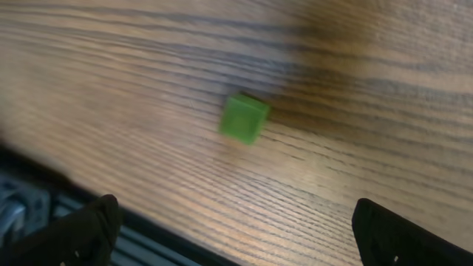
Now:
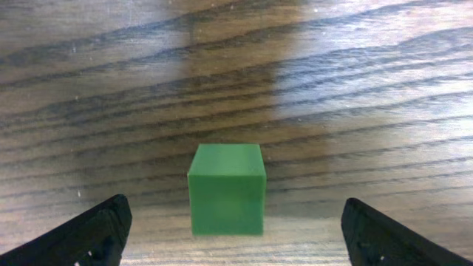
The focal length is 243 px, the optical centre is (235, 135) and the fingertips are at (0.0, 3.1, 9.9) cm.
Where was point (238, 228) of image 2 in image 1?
[240, 135]
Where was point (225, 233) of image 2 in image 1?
[232, 134]
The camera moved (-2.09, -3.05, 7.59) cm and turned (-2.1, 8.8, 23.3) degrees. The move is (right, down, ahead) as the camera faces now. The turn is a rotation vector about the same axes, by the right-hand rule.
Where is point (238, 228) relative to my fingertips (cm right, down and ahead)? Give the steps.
In image 1: (240, 135)
Lens distortion: small
Without the rotation = (240, 135) rotated by (2.1, -8.8, -23.3) degrees = (201, 132)
Disparity in y = 132 - 228 = -96 px
Pixels from centre = 132 - 135 = -3 px
Depth = (focal length * move down - pixels from centre * move ahead) / disparity = (243 * (-3.05) - (-3) * 7.59) / (-96) = (-741.15 - (-22.77)) / (-96) = -718.38 / (-96) = 7.5 cm
Right of the camera = (x - centre x) * depth / focal length = (238 - 235) * 7.5 / 243 = 0.1 cm
Down from the camera = (y - centre y) * depth / focal length = (228 - 135) * 7.5 / 243 = 2.9 cm
Offset = (right, down, depth) - fingertips = (0.1, 2.9, 7.5) - (0.0, 3.1, 9.9) = (0.1, -0.2, -2.4) cm
Between the fingers? maybe
